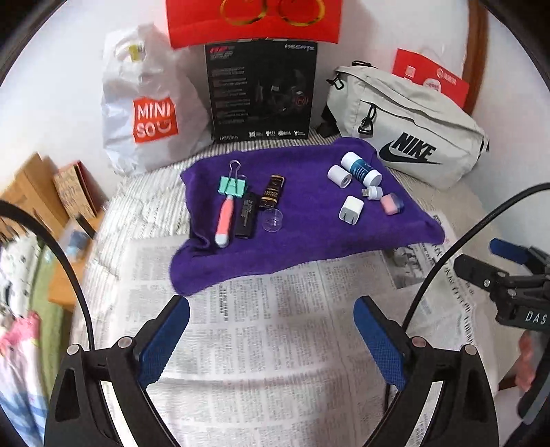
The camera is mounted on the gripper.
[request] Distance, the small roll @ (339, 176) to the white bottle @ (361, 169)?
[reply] I get 4.7 centimeters.
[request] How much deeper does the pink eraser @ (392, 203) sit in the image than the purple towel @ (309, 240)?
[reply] 5.6 centimeters, approximately.
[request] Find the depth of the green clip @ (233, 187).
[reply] Roughly 31.8 centimeters.
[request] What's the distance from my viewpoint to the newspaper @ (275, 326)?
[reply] 21.4 centimeters from the camera.
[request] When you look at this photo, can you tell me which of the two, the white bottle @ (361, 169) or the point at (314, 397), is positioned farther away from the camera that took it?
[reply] The white bottle @ (361, 169) sits farther back.
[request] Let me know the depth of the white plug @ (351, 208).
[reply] Estimated at 27.6 centimeters.
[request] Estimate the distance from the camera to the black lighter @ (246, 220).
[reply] I'd estimate 28.0 centimeters.
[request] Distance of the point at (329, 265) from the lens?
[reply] Depth: 25.7 centimeters.
